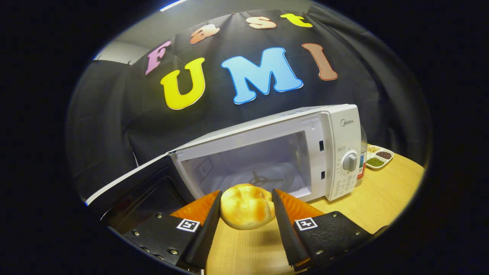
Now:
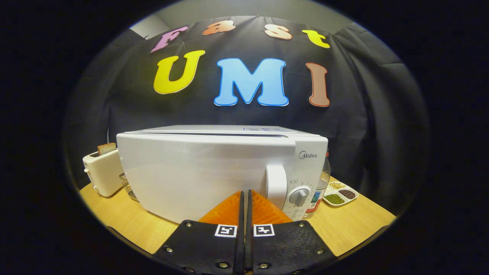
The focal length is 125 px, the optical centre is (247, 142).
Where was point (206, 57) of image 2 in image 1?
[208, 63]
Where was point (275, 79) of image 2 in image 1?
[282, 66]
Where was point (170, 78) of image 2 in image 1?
[181, 92]
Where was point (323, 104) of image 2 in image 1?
[332, 78]
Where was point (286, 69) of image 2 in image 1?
[287, 54]
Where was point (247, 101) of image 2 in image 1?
[265, 92]
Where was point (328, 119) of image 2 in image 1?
[342, 90]
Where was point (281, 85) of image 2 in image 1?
[290, 69]
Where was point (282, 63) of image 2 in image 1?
[282, 50]
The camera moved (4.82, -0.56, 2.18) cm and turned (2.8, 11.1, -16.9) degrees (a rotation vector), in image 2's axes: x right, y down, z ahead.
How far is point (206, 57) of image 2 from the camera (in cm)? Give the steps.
Match in image 1: (208, 63)
Lens distortion: too large to triangulate
Estimated depth ≈ 46.3 cm
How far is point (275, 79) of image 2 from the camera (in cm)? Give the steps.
Match in image 1: (282, 66)
Lens distortion: too large to triangulate
Estimated depth ≈ 48.7 cm
